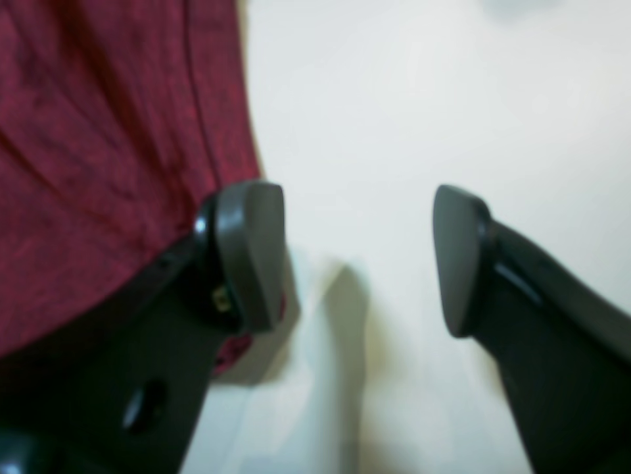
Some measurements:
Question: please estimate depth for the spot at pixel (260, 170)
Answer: Roughly 145 millimetres

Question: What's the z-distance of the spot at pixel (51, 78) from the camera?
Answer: Roughly 133 millimetres

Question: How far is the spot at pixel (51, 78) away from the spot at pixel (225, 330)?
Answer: Roughly 109 millimetres

